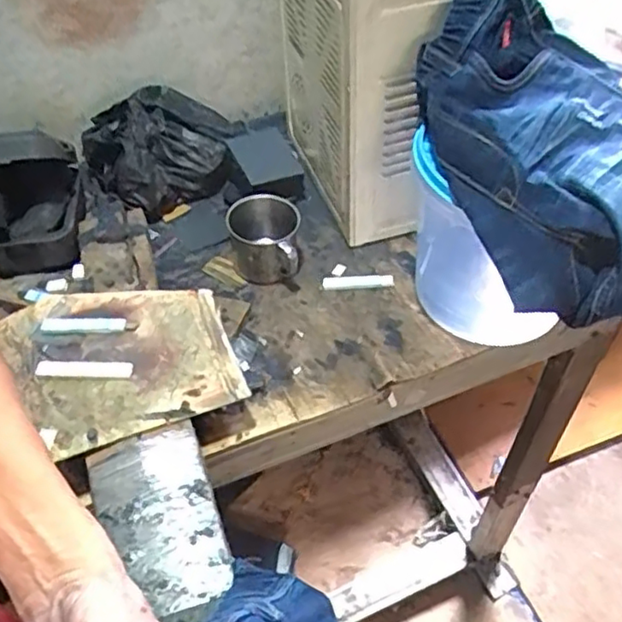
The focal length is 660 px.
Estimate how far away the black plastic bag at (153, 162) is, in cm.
85.2
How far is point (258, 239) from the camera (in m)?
0.733
